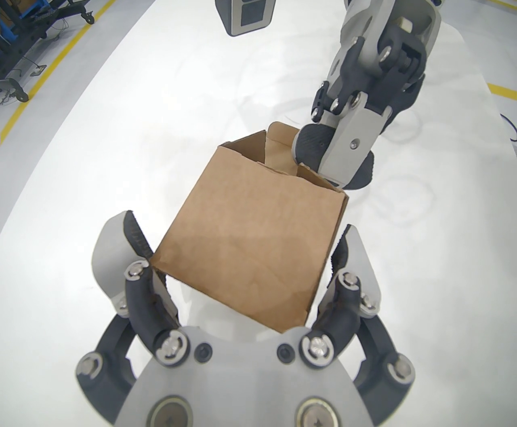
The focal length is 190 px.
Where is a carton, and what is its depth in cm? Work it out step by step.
Pixel: (258, 235)
Endpoints: (190, 192), (324, 263)
Apparent size = sqrt((324 - 190)**2 + (263 - 192)**2) = 152 px
Physical size ~ 8.1 cm
Depth = focal length * physical size / apparent size = 190 * 8.1 / 152 = 10.1 cm
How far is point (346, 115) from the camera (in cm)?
10.6
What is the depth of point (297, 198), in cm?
10.6
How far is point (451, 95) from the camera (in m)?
0.247
